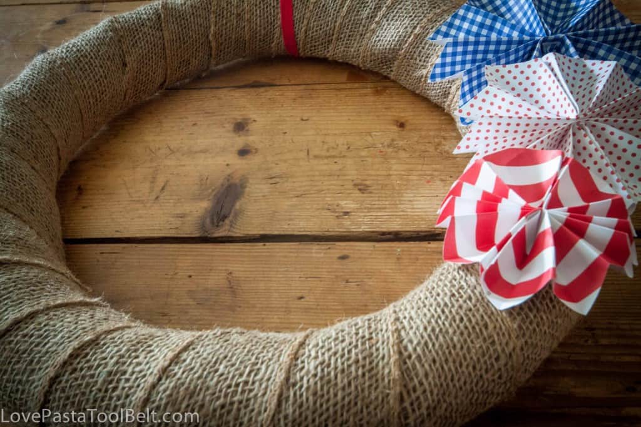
Now determine: the paper pinwheel at pixel (537, 227) or the spot at pixel (283, 151), which is farther from the camera?
[A] the paper pinwheel at pixel (537, 227)
[B] the spot at pixel (283, 151)
B
Quick one: the spot at pixel (17, 318) nearer the lens than the spot at pixel (81, 163)?
[A] Yes
[B] No
A
How long would a straight line from the spot at pixel (17, 318) to the paper pinwheel at pixel (537, 227) be?
[A] 10.1 inches
[B] 5.8 inches
[C] 17.8 inches
A
Please compute the straight-line distance between the spot at pixel (99, 178) and the spot at pixel (81, 163).
[A] 3.4 inches
[B] 0.8 inches
[C] 1.3 inches
[D] 2.1 inches
B
Range to the spot at pixel (99, 178)?
[A] 20.5 inches
[B] 32.8 inches
A
